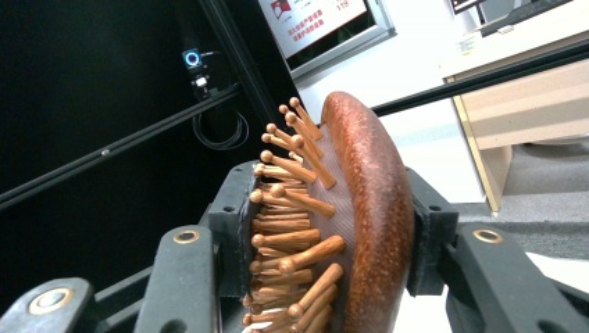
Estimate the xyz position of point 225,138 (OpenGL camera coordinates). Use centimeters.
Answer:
(-32.8, 13.6, -145.7)

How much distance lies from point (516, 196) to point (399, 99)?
85.1 centimetres

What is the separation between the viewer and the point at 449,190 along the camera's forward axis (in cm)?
143.2

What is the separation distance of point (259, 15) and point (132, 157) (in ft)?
2.683

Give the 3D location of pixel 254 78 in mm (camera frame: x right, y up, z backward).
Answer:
(-182, 412, -1412)

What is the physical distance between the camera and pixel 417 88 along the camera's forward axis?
1267mm

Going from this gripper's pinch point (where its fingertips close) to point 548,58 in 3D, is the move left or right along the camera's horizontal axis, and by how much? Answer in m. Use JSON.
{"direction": "right", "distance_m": 0.639}

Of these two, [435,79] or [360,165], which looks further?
[435,79]

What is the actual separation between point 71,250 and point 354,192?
3.971 ft

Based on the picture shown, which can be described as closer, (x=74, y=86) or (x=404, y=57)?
(x=74, y=86)

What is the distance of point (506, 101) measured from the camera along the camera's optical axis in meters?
1.137

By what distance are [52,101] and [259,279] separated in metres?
1.227

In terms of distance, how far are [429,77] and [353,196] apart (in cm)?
131.7

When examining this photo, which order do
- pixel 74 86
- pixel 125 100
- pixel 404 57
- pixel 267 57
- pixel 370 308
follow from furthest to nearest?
pixel 267 57 > pixel 404 57 > pixel 125 100 > pixel 74 86 > pixel 370 308

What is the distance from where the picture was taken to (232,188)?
93mm

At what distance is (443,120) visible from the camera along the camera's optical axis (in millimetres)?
1286

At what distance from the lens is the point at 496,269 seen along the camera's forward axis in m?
0.062

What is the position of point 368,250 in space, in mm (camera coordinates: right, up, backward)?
(17, -19, -68)

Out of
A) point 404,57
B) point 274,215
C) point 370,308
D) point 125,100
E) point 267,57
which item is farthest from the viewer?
point 267,57

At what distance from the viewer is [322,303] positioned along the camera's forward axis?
0.259ft

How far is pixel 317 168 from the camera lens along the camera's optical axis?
3.75 inches

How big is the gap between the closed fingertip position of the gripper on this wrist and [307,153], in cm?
1.8

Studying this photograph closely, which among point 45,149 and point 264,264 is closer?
point 264,264

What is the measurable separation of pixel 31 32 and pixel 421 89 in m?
1.416

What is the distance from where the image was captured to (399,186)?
7.2cm

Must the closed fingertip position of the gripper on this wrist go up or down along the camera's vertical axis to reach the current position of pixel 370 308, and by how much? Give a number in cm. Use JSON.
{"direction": "down", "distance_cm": 2.5}

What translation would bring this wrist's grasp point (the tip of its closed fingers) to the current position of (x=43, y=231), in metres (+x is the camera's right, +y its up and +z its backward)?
(-0.795, -0.198, -0.830)
